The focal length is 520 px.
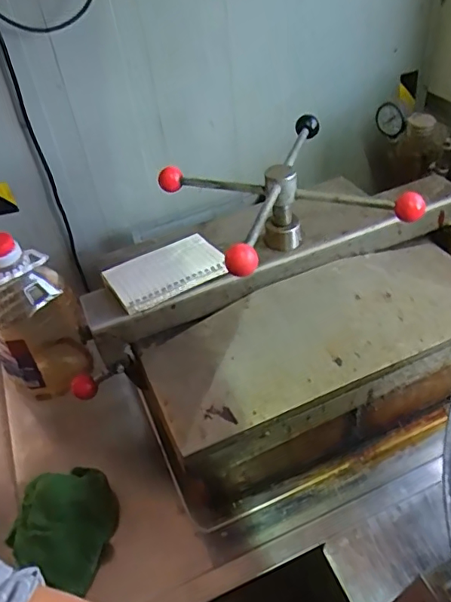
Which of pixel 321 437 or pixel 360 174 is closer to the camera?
pixel 321 437

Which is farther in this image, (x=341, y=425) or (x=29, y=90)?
(x=29, y=90)

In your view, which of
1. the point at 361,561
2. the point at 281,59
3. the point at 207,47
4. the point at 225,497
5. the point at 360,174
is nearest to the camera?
the point at 361,561

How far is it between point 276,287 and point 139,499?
0.341 meters

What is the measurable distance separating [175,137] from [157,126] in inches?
1.68

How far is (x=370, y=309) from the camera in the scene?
2.155 ft

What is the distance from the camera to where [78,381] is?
2.357 feet

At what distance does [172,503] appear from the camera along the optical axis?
2.249 ft

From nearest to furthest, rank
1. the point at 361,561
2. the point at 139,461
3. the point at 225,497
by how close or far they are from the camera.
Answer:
the point at 361,561
the point at 225,497
the point at 139,461

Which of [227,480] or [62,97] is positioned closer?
[227,480]

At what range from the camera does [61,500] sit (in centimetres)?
65.2

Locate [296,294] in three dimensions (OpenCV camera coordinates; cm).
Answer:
(9.1, -0.8, 67.6)

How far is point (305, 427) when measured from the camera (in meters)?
0.615

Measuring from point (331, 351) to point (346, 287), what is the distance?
0.099 m

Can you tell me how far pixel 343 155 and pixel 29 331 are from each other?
71.2 cm

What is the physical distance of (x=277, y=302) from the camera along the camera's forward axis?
0.671m

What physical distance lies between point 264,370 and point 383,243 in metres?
0.261

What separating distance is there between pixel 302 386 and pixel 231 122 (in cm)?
60.8

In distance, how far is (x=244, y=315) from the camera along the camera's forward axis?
65.8 cm

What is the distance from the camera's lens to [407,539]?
0.615 meters

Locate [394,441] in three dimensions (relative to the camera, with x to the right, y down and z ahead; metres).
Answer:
(0.231, 0.192, 0.720)

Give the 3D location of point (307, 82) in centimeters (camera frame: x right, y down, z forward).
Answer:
(16.2, -43.2, 102.7)

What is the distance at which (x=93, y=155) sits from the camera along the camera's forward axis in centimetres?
112.2
